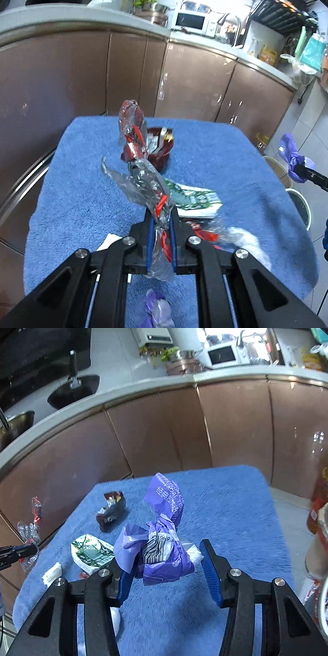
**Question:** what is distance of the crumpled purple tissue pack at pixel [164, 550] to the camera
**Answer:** 9.2 cm

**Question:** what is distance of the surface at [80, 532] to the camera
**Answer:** 36.6 cm

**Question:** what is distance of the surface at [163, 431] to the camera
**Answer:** 73.7 cm

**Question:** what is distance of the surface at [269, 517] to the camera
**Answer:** 22.8 cm

